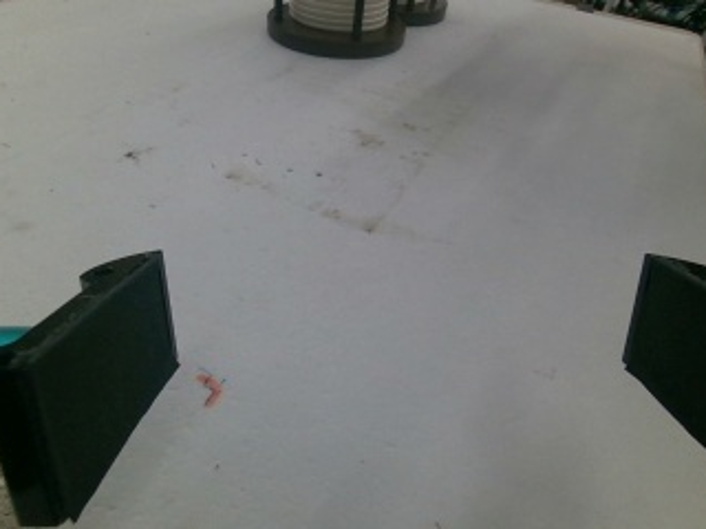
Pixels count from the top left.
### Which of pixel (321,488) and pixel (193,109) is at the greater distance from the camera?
pixel (193,109)

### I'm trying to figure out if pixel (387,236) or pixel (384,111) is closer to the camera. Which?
pixel (387,236)

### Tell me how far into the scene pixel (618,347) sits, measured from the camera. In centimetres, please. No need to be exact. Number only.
16

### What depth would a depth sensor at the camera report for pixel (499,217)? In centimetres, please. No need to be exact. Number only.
22

